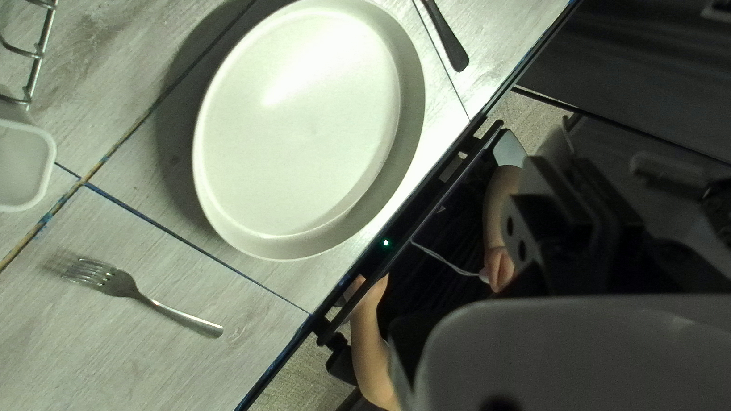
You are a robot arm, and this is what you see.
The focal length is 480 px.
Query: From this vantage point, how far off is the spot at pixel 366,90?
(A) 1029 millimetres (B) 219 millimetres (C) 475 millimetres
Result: C
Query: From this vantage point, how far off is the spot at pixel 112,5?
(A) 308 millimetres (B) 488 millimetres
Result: A
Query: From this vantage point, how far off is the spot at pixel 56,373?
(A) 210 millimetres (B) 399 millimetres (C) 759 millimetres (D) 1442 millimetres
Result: B
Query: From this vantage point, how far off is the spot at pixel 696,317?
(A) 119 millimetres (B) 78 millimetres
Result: B
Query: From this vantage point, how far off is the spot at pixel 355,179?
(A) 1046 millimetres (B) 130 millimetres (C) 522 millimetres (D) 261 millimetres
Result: C
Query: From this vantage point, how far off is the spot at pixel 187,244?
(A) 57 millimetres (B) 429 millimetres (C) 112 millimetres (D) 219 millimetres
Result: B
